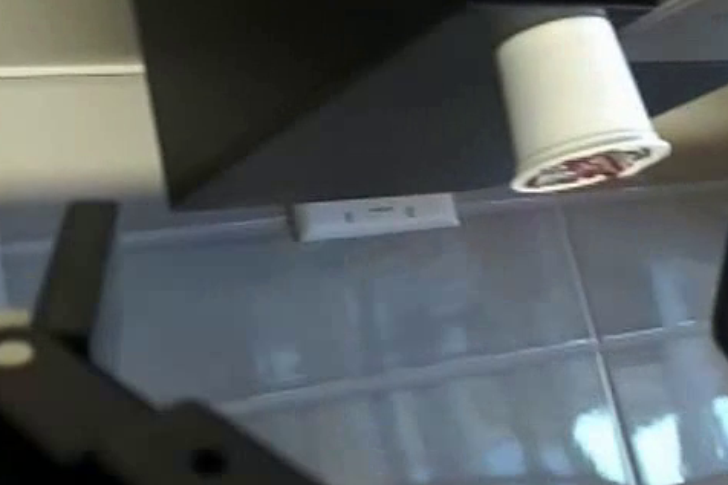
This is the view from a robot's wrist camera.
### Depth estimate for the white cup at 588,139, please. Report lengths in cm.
Looks like 33.6 centimeters.

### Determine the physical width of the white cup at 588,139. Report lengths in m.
My estimate is 0.041 meters.

